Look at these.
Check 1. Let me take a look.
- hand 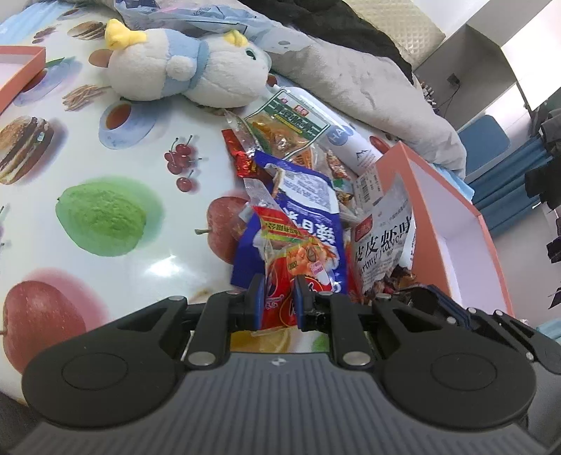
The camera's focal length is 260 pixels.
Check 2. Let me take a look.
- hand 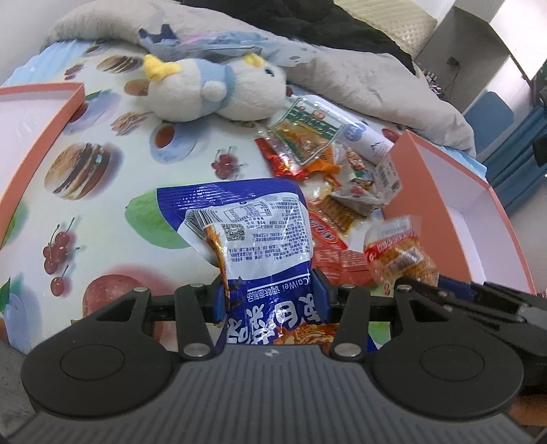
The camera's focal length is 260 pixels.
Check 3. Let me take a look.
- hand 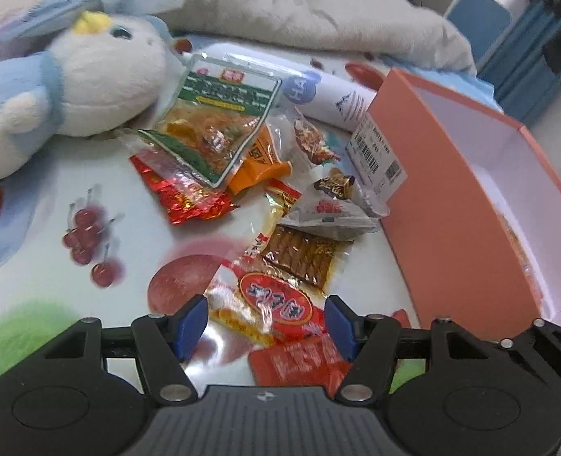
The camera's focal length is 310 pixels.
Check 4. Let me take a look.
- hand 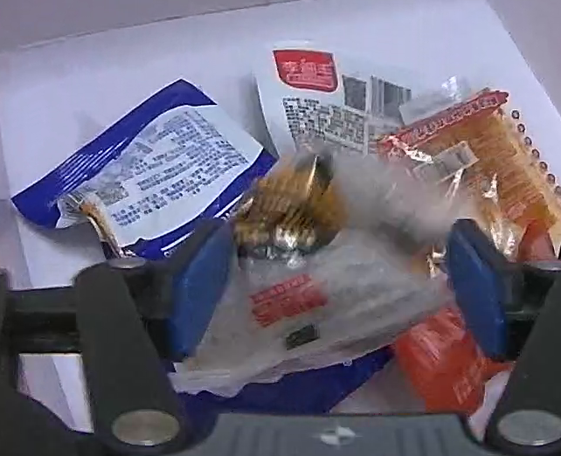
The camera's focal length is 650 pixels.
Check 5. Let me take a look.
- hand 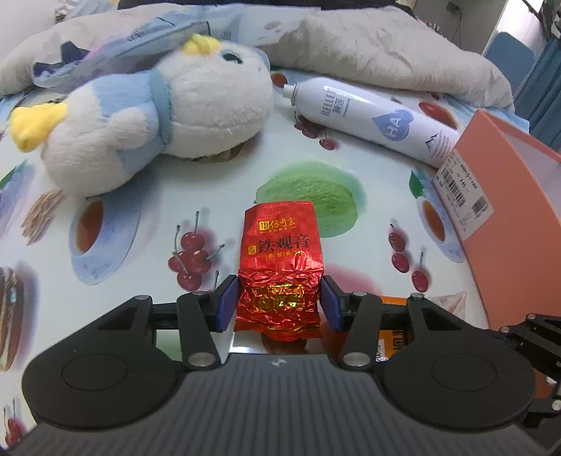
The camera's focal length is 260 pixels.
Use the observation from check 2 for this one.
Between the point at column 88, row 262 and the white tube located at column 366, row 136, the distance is 19in.
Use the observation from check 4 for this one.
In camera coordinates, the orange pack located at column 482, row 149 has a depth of 14in.
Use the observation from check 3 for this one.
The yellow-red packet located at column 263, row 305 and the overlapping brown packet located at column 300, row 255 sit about 2in from each other.
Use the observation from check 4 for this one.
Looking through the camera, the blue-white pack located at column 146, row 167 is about 12in away.
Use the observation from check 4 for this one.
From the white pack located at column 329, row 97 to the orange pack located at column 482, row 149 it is 4in.
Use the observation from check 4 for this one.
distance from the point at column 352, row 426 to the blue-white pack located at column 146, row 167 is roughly 10in
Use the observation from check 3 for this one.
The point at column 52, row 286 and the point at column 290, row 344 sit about 7in from each other.
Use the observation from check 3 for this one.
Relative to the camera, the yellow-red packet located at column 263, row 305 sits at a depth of 8in.
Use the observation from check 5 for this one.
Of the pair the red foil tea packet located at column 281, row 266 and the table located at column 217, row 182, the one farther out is the table.
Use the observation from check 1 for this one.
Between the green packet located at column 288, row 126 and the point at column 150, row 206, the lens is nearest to the point at column 150, row 206.
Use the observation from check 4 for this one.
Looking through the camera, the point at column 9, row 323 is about 4in away.
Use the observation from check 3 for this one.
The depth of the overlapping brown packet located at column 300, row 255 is 10in.
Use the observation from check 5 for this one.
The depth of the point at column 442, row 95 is 18in.
